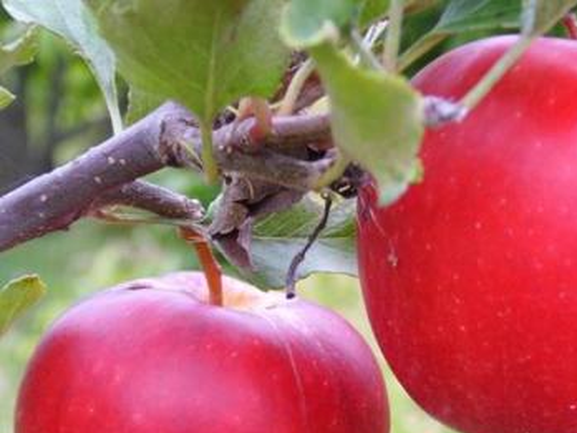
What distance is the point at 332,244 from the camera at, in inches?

17.3 in.

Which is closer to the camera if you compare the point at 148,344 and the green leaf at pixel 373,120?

The green leaf at pixel 373,120.

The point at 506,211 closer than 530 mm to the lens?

Yes.

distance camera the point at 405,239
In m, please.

0.352 m.

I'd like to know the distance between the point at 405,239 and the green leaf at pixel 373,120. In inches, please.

1.9 in.

